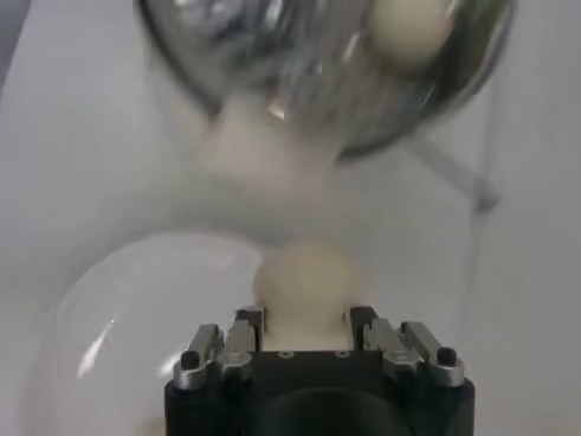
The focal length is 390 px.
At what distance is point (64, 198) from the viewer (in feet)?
1.264

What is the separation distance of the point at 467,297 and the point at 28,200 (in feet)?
1.733

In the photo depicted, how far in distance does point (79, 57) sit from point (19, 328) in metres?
0.276

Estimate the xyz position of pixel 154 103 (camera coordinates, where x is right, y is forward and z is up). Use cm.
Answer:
(-14.7, 41.9, 12.3)

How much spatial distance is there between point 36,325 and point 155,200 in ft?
0.538

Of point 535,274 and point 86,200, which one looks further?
point 535,274

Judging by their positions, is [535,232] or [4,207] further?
[535,232]

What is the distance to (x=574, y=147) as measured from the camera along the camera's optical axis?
0.596m

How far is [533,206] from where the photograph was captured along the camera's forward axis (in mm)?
563

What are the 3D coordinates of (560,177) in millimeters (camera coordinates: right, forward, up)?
(403, 582, 61)

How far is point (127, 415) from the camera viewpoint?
379mm

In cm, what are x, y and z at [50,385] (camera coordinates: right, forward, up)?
(-22.1, 35.1, -15.4)

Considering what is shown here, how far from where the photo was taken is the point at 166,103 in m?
0.423

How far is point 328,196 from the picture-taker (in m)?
0.472

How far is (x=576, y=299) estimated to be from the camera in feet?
1.854

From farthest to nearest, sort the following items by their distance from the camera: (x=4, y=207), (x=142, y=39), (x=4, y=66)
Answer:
(x=4, y=66) → (x=142, y=39) → (x=4, y=207)

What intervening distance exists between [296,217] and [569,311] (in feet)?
1.421

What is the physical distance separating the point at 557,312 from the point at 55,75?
702 mm

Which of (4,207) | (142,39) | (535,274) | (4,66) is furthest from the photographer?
(4,66)

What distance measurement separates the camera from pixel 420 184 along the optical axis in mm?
514

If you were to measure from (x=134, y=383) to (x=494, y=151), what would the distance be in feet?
1.782

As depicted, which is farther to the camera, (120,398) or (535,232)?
(535,232)

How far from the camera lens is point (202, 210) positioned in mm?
425
